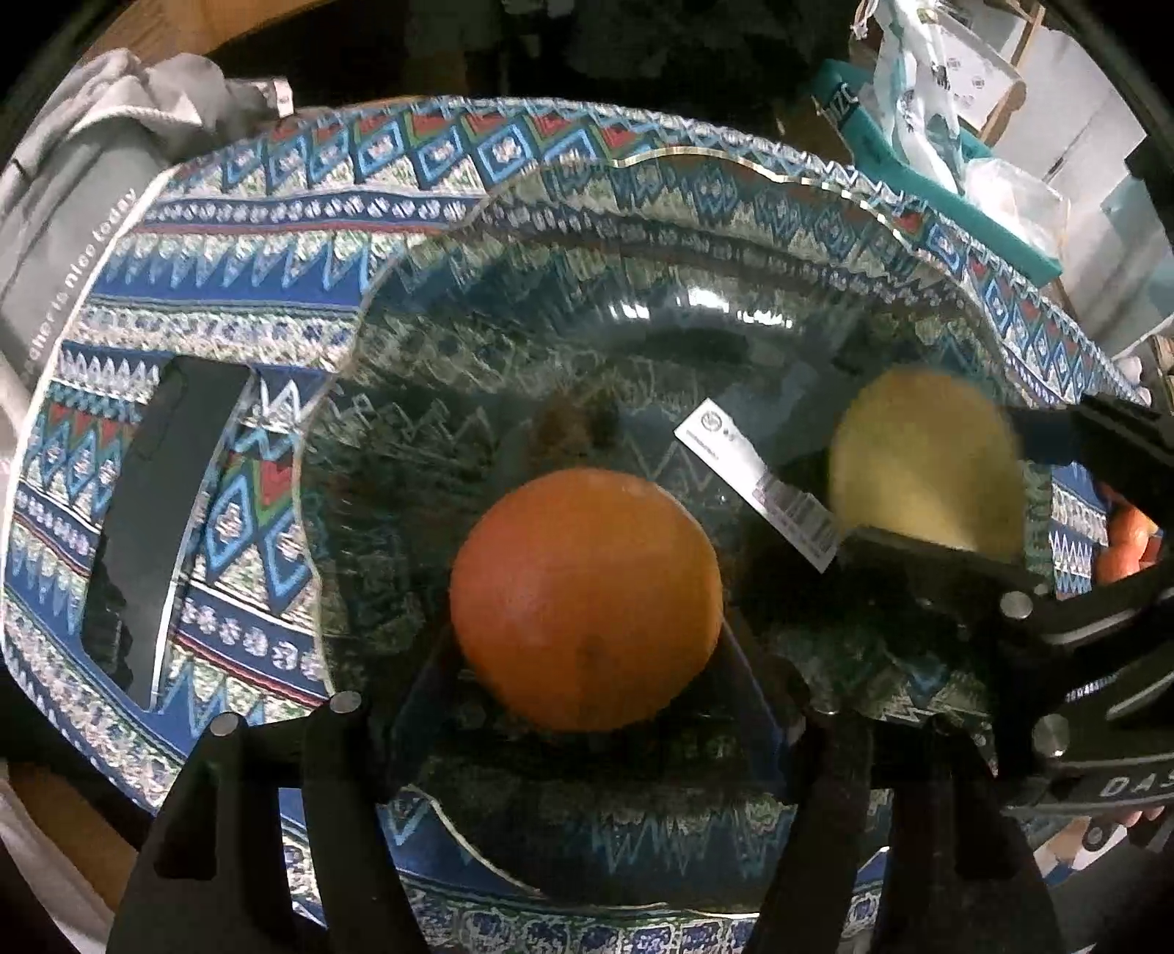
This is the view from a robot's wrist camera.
How far should the jaws open to grab the orange (centimetres)? Number only.
5.8
What's the spatial distance between the white label at (x=756, y=483) and the orange at (x=585, y=601) (centimetres)? Number only.
9.5
Estimate the camera's range to the orange. Report lengths in centimetres. Number only.
8.3
Depth to the white label, please. Report lengths in centimetres. Number only.
15.2
